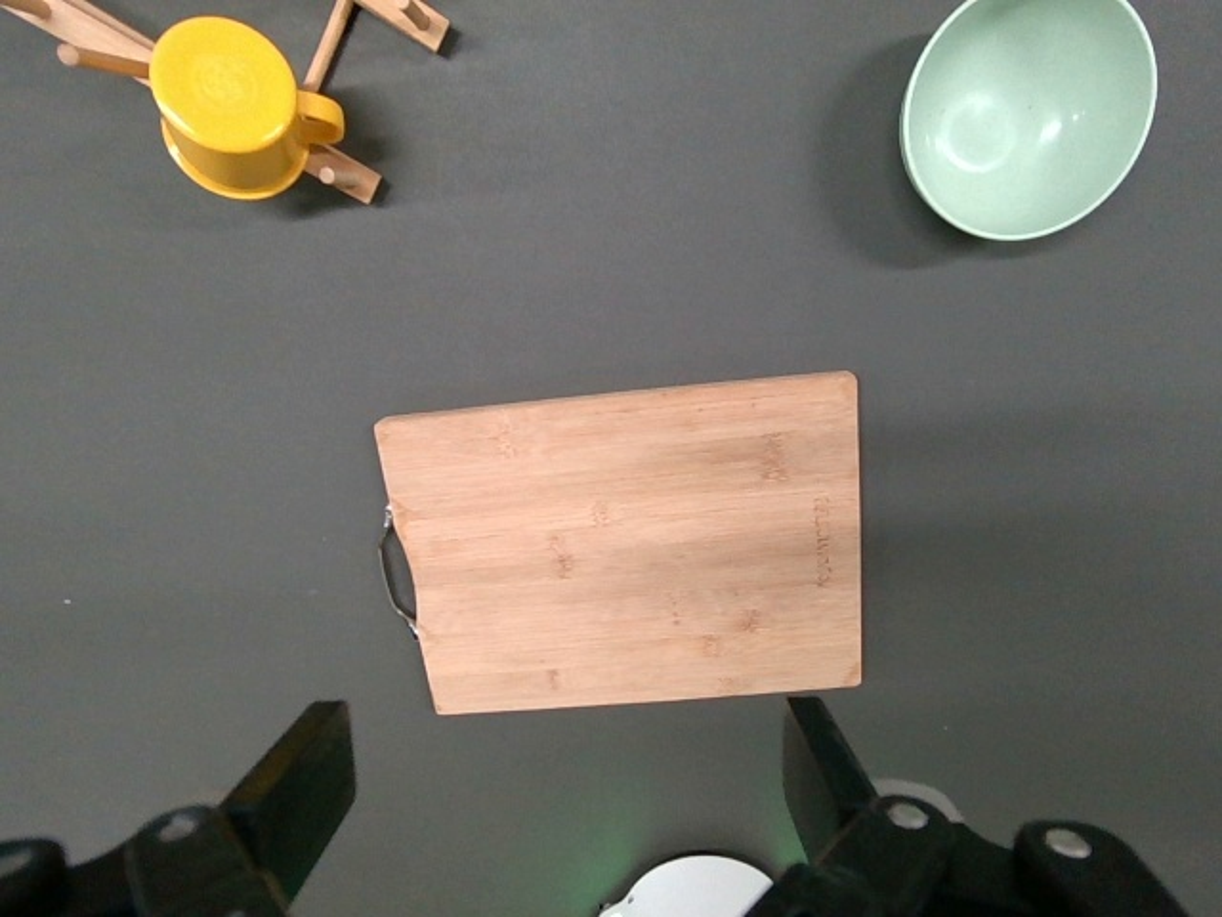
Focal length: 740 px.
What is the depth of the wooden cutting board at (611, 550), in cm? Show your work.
Actual size ≈ 32.2 cm
Edges: (413, 569), (858, 527)
Apparent size = √((858 - 413)² + (569 - 527)²) = 447 px
Depth = focal length × actual size / apparent size = 740 × 32.2 / 447 = 53.3 cm
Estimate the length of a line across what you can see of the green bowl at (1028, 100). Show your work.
Actual size ≈ 13.3 cm
Edges: (902, 120), (1152, 120)
Apparent size = 1152 - 902 = 250 px
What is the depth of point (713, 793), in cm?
60.5
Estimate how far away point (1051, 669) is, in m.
0.560
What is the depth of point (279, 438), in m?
0.531
